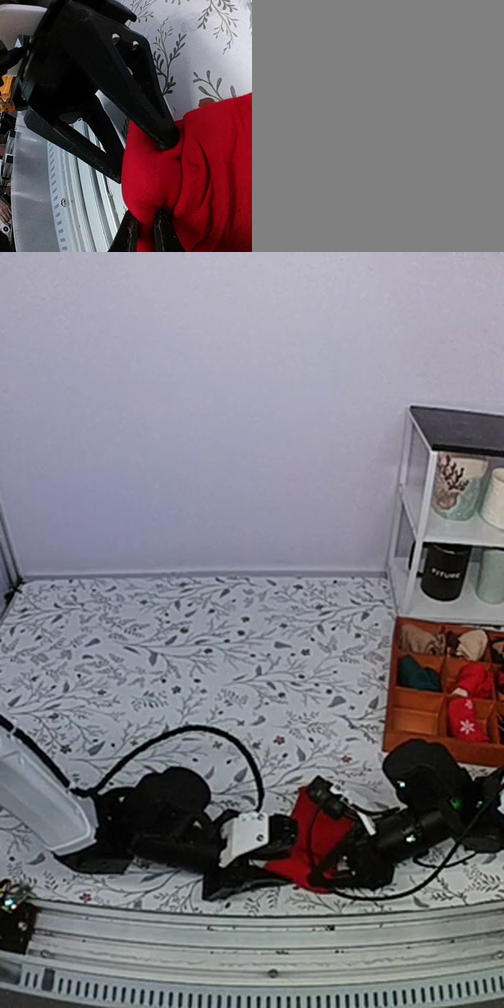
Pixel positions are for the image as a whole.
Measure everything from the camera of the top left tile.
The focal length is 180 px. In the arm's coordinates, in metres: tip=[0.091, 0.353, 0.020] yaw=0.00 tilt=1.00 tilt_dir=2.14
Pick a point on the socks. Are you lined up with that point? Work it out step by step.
Socks: pixel (238, 173)
Spot straight below the gripper: (146, 216)
Error right in the picture ≈ 0.051 m
Error up in the picture ≈ 0.021 m
Picture right, in the arm's axes = (cos(yaw), sin(yaw)) = (cos(0.00), sin(0.00)) = (1.000, 0.000)
Picture up, in the arm's axes = (-sin(yaw), cos(yaw)) = (0.000, 1.000)
Move = error right * picture right + error up * picture up = 0.051 * (1.000, 0.000) + 0.021 * (0.000, 1.000) = (0.051, 0.021) m
Goal = tip + move = (0.091, 0.353) + (0.051, 0.021) = (0.142, 0.374) m
Length of the move = sqrt(0.051^2 + 0.021^2) = 0.055 m
Lined up (within 0.02 m)? 0.055 >= 0.02, so no
